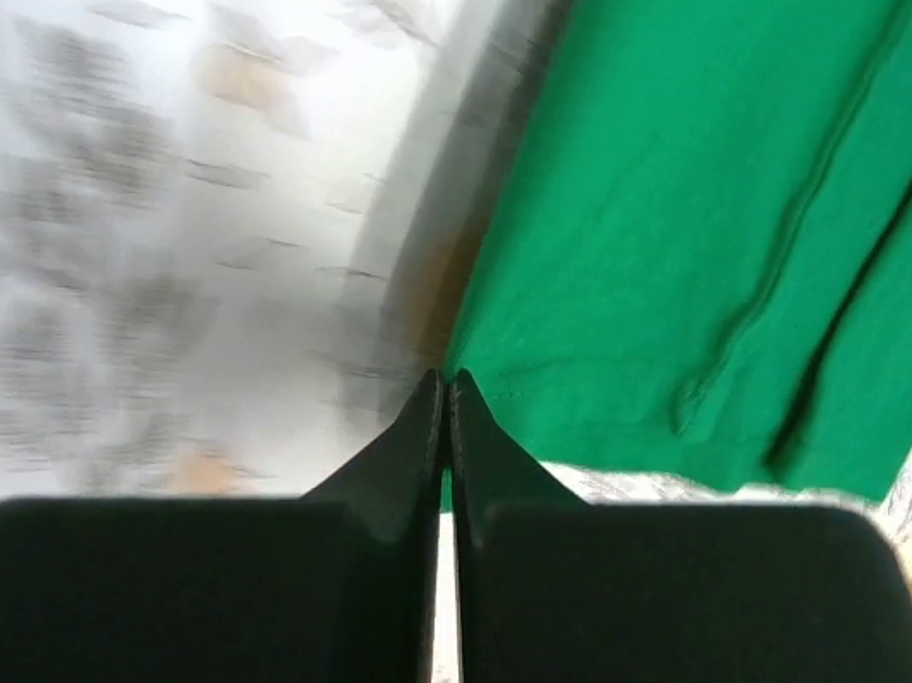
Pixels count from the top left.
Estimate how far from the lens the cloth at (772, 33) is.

Around 7 in

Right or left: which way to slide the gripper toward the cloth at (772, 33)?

Right

